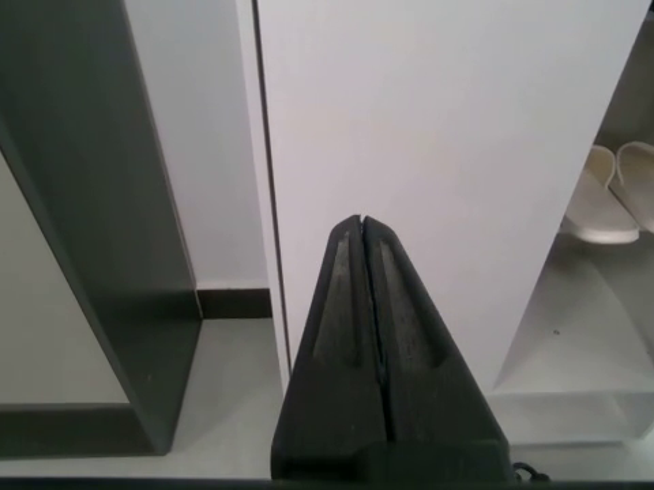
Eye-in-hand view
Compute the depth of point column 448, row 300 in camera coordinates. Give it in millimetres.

483 mm

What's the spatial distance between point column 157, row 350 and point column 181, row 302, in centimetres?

12.5 cm

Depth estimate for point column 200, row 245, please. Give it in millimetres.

799 mm

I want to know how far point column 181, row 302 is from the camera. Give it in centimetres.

77.0 cm

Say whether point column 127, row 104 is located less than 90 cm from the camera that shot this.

Yes

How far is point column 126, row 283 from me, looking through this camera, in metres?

0.557 m

